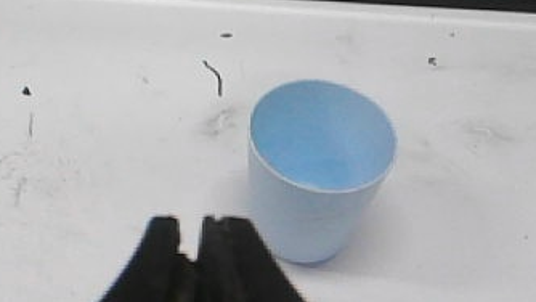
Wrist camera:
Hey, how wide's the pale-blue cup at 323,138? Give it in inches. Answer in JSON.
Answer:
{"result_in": 2.8}
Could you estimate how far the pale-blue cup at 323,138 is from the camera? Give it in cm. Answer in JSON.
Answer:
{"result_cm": 45.0}
